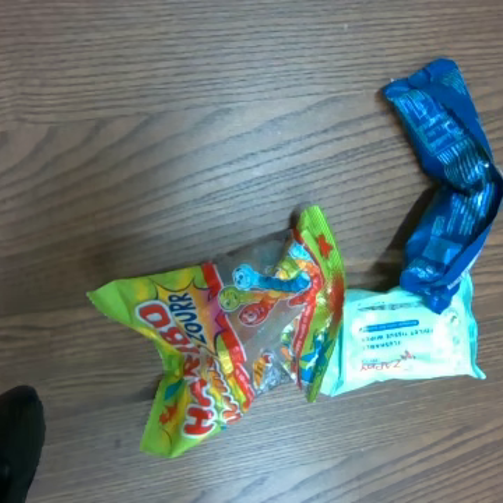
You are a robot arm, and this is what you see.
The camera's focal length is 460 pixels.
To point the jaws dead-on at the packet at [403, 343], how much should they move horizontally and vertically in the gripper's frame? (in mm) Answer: right: 93 mm, down: 133 mm
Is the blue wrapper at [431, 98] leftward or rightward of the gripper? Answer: right
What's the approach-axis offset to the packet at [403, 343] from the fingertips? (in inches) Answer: ~7.8 in
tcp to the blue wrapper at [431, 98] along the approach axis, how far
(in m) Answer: ~0.261 m
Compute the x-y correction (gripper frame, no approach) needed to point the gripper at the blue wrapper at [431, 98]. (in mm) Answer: right: 108 mm, up: 30 mm
